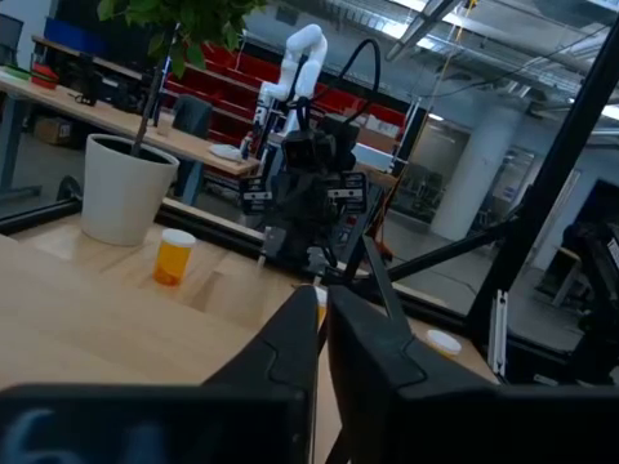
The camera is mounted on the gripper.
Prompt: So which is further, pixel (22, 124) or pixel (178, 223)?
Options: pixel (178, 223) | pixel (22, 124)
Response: pixel (22, 124)

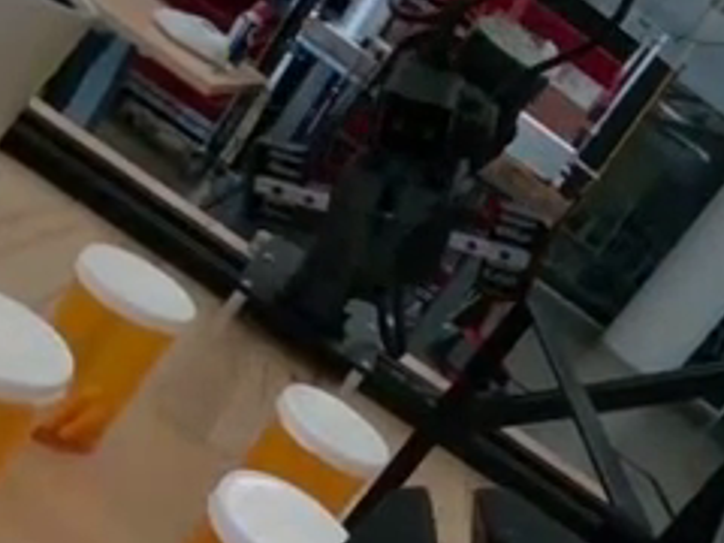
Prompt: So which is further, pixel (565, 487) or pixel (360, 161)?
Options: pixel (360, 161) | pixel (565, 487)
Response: pixel (565, 487)

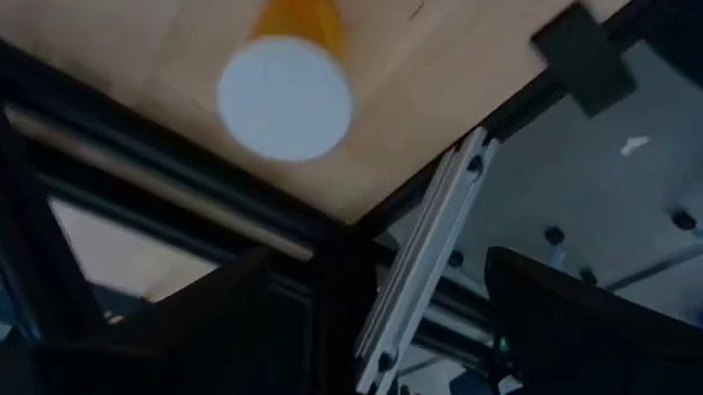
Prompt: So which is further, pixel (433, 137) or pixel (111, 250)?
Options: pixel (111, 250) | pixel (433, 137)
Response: pixel (111, 250)

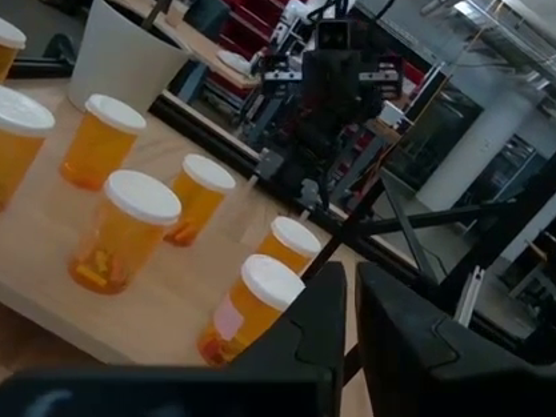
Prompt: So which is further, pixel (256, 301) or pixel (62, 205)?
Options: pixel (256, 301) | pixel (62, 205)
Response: pixel (62, 205)

